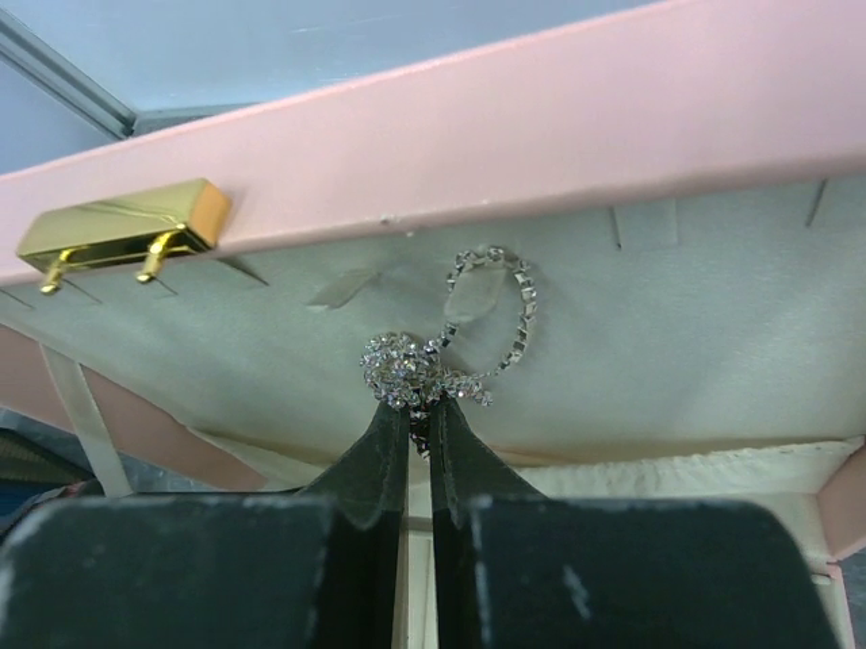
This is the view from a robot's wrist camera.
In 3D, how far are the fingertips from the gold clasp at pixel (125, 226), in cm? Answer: 8.8 centimetres
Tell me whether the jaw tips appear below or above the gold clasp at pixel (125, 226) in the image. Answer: below
